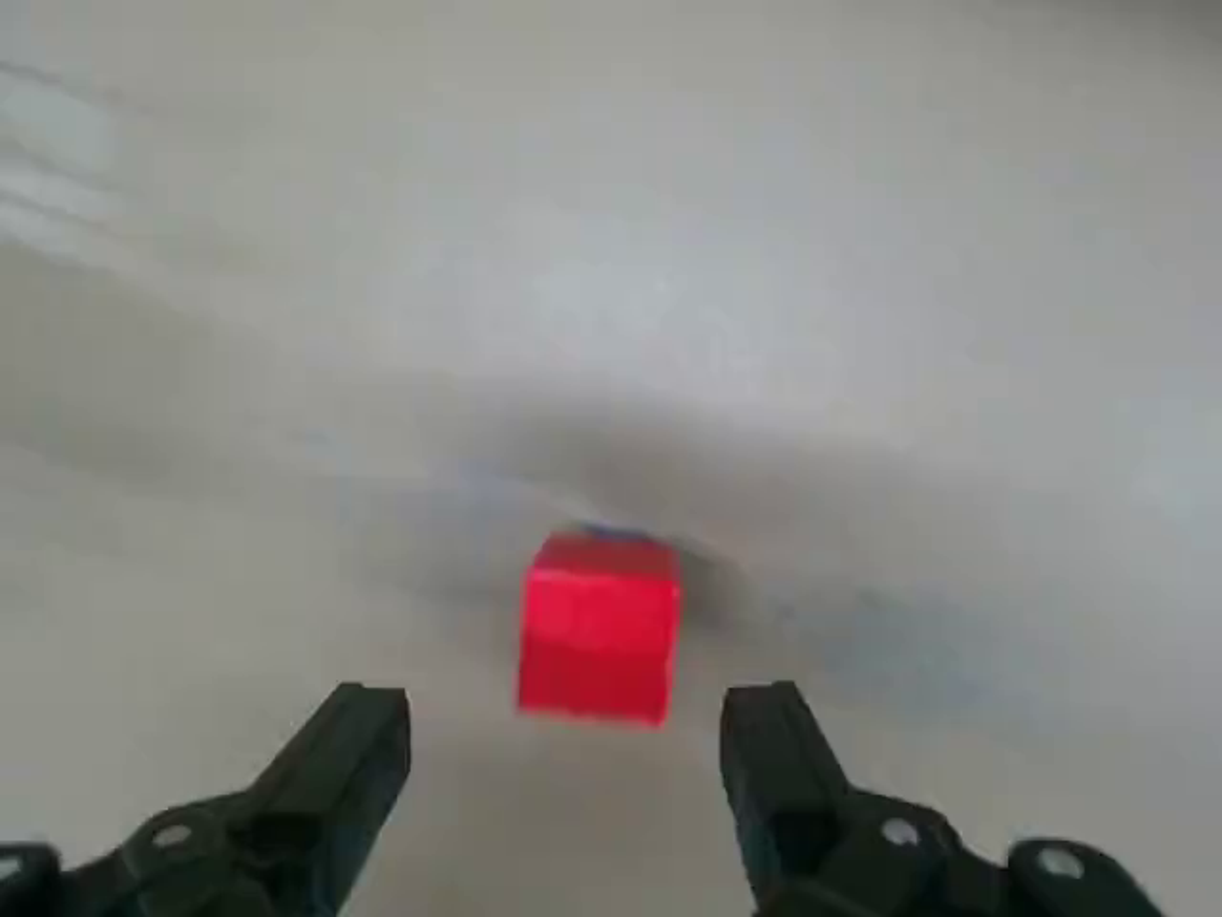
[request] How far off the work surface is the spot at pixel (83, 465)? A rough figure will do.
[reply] 0 cm
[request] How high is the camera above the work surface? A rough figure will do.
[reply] 33 cm
